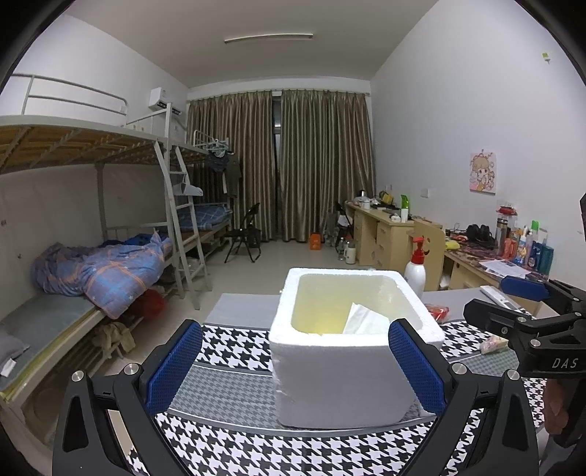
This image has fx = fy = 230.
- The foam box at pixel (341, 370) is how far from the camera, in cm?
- 18.5 cm or so.
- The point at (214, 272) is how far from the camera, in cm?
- 256.7 cm or so.
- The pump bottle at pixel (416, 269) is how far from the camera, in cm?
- 39.3 cm or so.
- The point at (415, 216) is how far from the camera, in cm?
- 217.6 cm or so.
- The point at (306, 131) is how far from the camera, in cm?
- 335.6 cm or so.
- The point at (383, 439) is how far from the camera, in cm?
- 19.9 cm or so.
